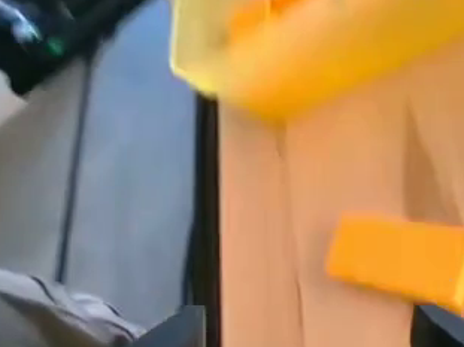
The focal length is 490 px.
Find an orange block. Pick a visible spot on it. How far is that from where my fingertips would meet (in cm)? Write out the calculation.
Where the fingertips would meet: at (313, 323), depth ≈ 10.9 cm
Orange block: at (402, 256), depth ≈ 20.4 cm
Ahead = object depth - fingertip depth = 20.4 - 10.9 = 9.5 cm
Right of the fingertips ≈ 4.7 cm
Down from the fingertips ≈ -1.2 cm
Straight-line distance = √(ahead² + right² + down²) = √(9.5² + 4.7² + (-1.2)²) = 10.7 cm
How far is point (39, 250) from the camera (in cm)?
218.0
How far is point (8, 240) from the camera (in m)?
2.402
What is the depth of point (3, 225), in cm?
249.7
